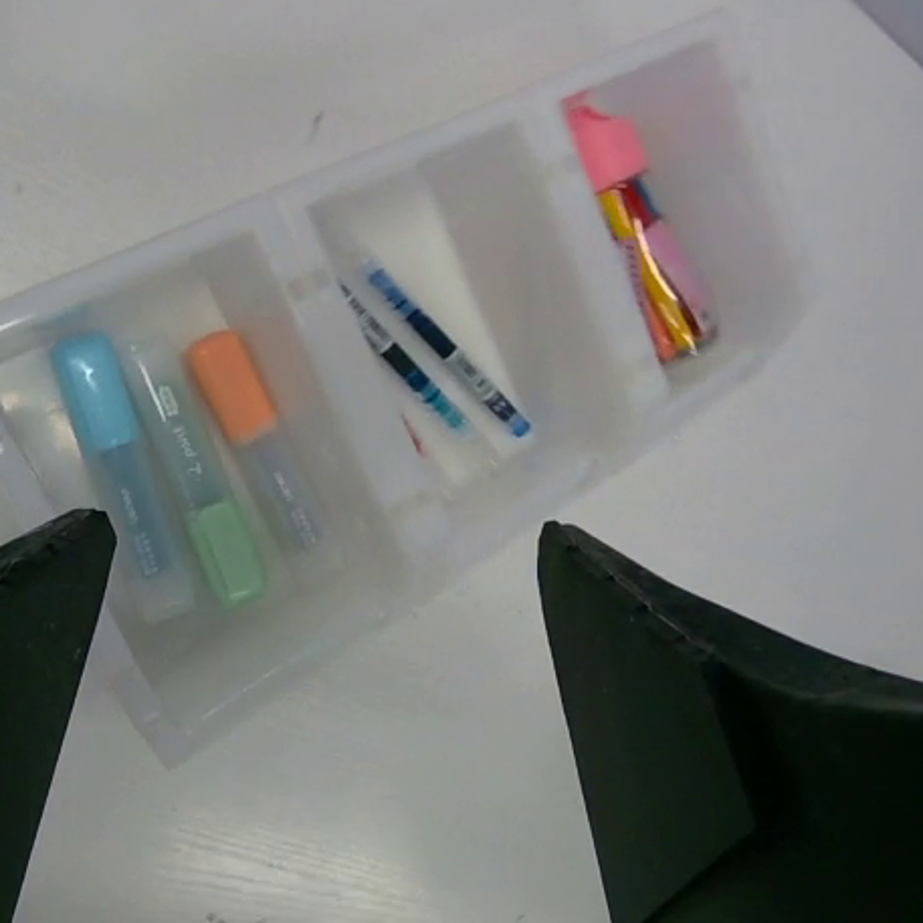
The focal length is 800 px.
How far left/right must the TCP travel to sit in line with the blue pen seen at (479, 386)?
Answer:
right 6.7 cm
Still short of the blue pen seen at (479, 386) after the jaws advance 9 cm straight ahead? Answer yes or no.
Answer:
yes
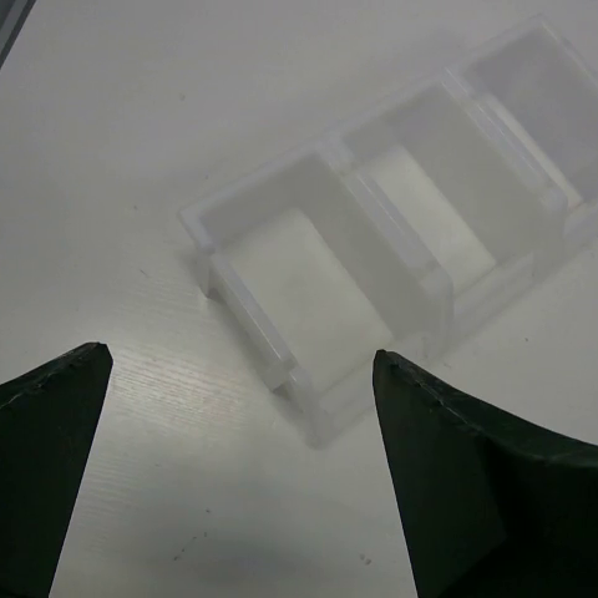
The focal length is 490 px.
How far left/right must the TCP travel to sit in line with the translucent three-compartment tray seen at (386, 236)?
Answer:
right 9.2 cm
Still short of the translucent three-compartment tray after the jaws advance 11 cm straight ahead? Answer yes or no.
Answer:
yes
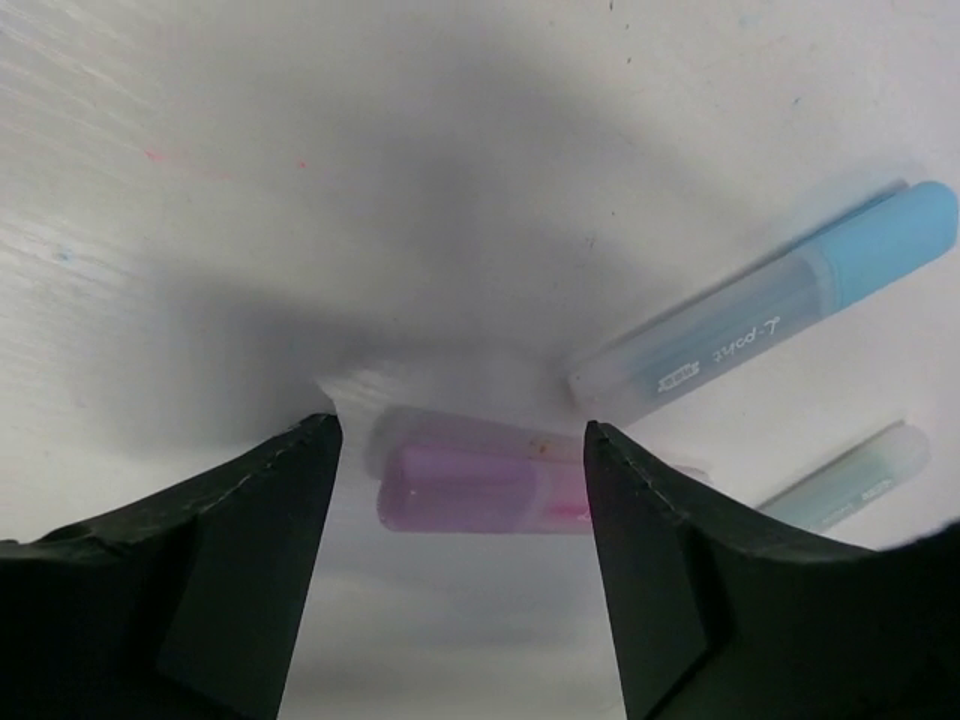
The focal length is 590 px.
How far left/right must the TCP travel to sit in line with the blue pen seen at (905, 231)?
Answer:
right 12.1 cm
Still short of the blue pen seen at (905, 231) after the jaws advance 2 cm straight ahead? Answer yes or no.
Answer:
yes
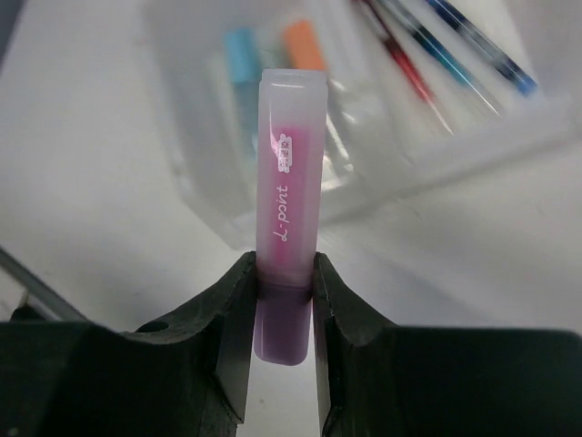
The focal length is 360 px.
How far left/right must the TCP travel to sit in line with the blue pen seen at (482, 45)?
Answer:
right 12.9 cm
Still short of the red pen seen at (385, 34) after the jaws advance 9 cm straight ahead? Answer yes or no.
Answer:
yes
